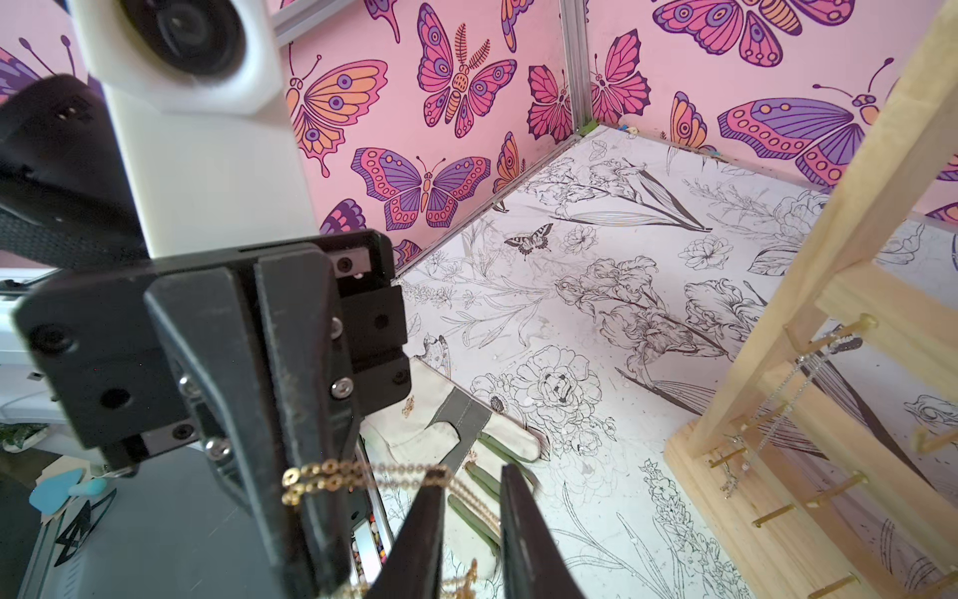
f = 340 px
<question>If this photo were flipped vertically, which side would the light wooden stand seen at 803,556 be on, left or right?</question>
<answer>Right.</answer>
<question>Say the light wooden stand seen at 803,556 is blown leftward. Does it drift toward the edge or the middle of the image?</question>
<answer>The middle.</answer>
